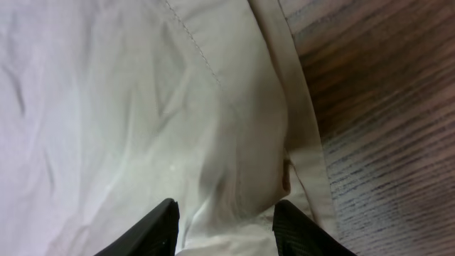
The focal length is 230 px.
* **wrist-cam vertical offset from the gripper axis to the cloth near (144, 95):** 3.2 cm up.
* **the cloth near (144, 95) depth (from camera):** 13.5 cm.
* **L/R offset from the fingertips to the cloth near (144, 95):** 4.7 cm to the left.
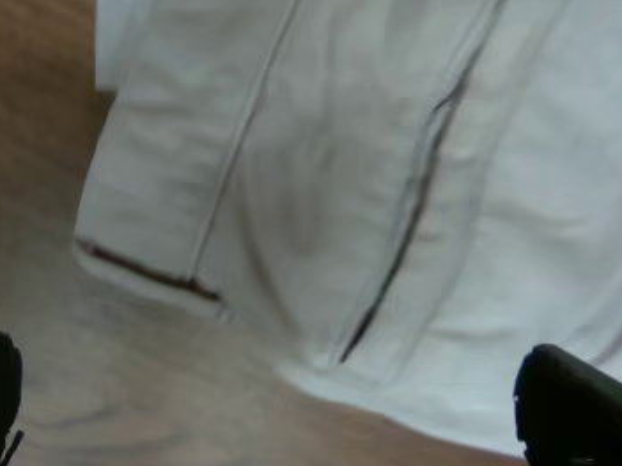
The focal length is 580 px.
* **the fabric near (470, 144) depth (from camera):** 21.7 cm.
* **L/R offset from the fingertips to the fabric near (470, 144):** 7.4 cm to the right.
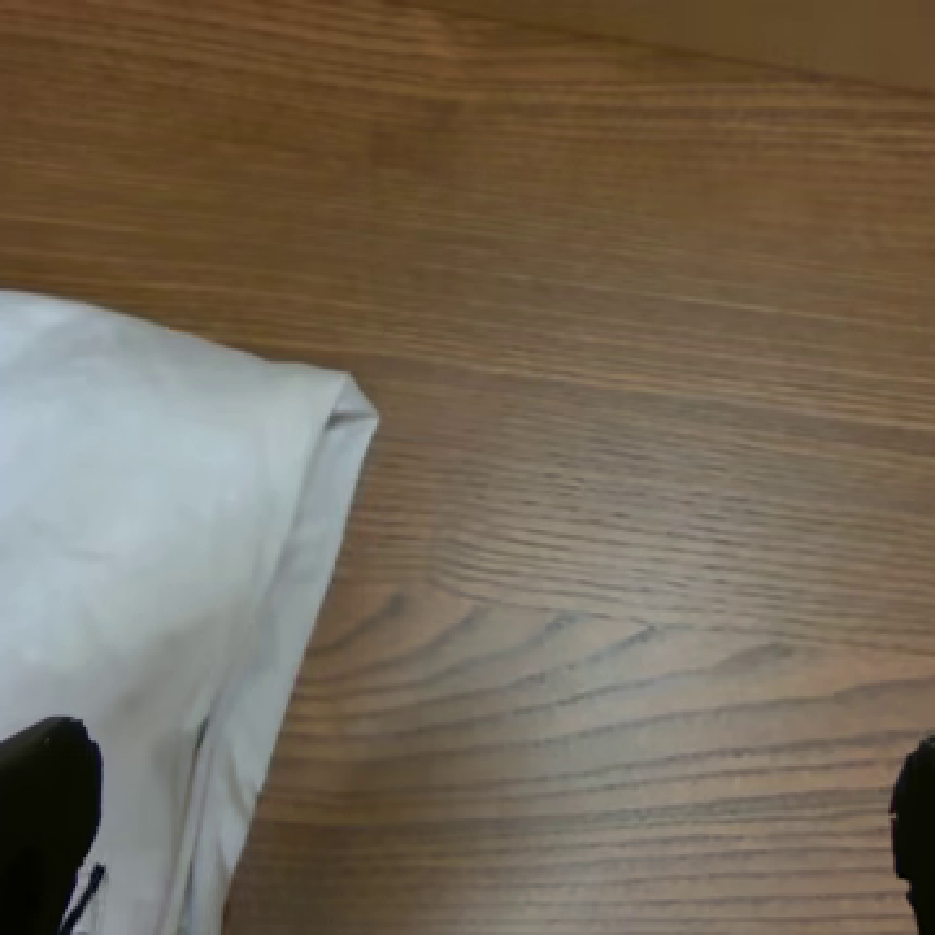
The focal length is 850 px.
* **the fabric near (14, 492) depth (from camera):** 25.9 cm.
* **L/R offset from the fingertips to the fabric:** 15.1 cm to the left.
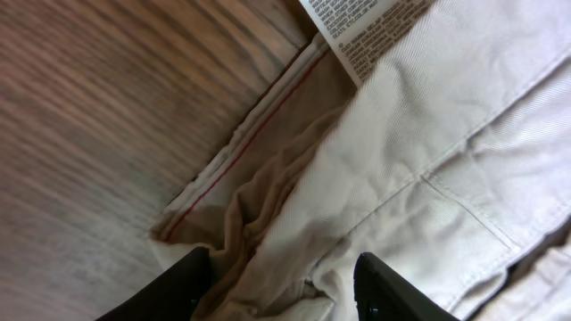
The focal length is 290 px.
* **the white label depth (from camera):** 10.6 cm.
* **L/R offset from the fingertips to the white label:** 2.8 cm to the right.
